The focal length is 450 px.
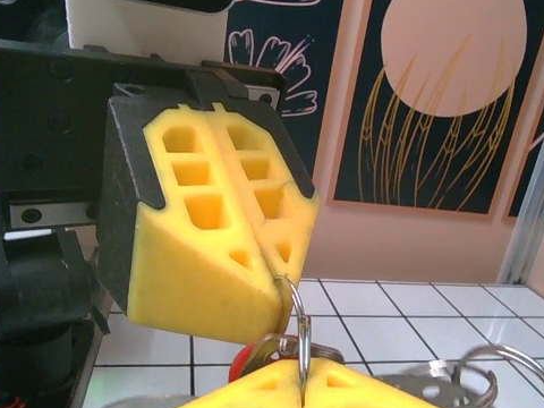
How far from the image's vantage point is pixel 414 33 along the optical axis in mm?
688

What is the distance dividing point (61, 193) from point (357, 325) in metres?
0.509

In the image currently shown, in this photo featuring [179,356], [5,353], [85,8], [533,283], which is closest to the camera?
[85,8]

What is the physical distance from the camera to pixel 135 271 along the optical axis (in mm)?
106

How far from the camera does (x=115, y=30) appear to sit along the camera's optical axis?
141 mm

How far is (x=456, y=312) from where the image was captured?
2.172 ft

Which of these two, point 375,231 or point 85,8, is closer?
point 85,8

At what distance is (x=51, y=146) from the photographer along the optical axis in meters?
0.134

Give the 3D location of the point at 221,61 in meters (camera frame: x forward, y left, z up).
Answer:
(0.166, 0.018, 0.052)

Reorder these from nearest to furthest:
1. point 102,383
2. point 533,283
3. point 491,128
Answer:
point 102,383, point 491,128, point 533,283

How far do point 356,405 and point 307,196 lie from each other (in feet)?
0.208

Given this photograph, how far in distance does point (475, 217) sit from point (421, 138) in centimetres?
19.6

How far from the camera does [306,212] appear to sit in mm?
119

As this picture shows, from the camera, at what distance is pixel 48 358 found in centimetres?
38.2

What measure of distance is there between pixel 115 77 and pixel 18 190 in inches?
1.81

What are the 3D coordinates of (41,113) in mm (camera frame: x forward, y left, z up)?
(128, 64, 25)

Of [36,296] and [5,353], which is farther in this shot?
[5,353]

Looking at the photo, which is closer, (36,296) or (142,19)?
(142,19)

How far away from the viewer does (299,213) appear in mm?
117

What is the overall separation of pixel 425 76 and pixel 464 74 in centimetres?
6.9

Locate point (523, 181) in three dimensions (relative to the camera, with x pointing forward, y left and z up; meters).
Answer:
(0.805, -0.465, 0.041)

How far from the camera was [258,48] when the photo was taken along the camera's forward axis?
656mm

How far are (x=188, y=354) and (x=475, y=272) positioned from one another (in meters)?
0.605
